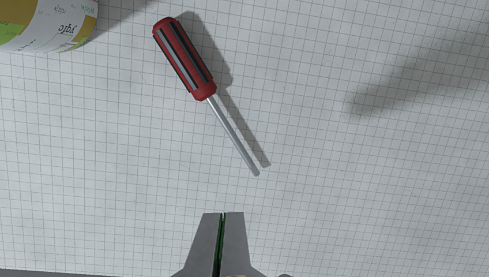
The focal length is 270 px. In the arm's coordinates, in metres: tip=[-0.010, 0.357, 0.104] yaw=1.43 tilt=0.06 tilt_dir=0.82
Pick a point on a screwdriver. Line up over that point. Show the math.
Screwdriver: pixel (194, 74)
Going straight down, the gripper lands at: (224, 152)
Gap right in the picture ~ -0.018 m
Gap up in the picture ~ 0.067 m
Picture right, in the arm's axes = (cos(yaw), sin(yaw)) = (cos(1.43), sin(1.43)) = (0.140, 0.990)
Picture up, in the arm's axes = (-sin(yaw), cos(yaw)) = (-0.990, 0.140)
Move = gap right * picture right + gap up * picture up = -0.018 * (0.140, 0.990) + 0.067 * (-0.990, 0.140) = (-0.069, -0.008) m
Goal = tip + move = (-0.010, 0.357) + (-0.069, -0.008) = (-0.079, 0.349) m
Distance to move = sqrt((-0.069)**2 + (-0.008)**2) = 0.069 m
Lined up to begin with (within 0.02 m)? 0.069 >= 0.02, so no
